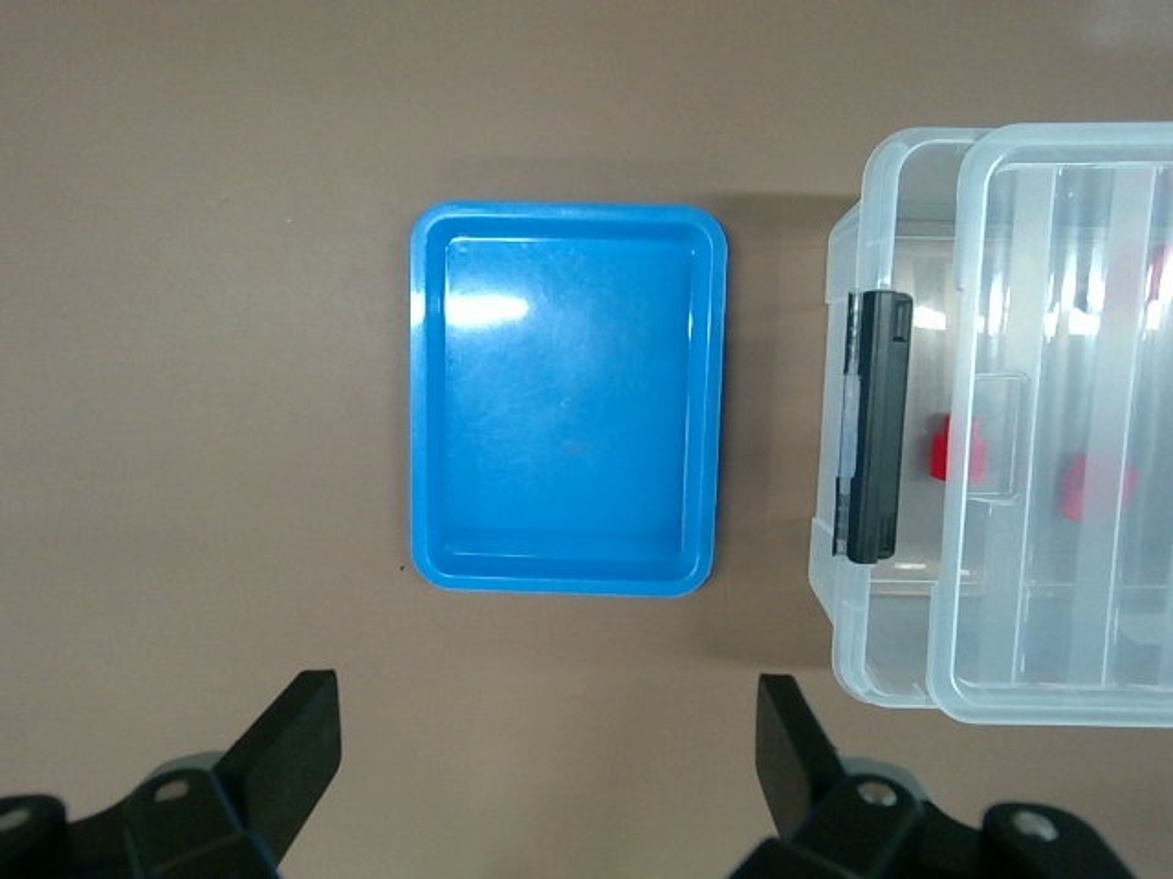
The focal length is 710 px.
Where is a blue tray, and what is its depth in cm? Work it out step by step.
Position in the image: (569, 321)
Edges: (559, 591), (570, 205)
Size in pixels = √((570 − 559)² + (591 − 205)²) = 386 px
True size ≈ 33.2 cm
Distance = focal length × true size ÷ size in pixels = 710 × 33.2 ÷ 386 = 61.1 cm
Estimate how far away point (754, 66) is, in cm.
59.7
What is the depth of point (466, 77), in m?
0.60
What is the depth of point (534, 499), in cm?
64.5
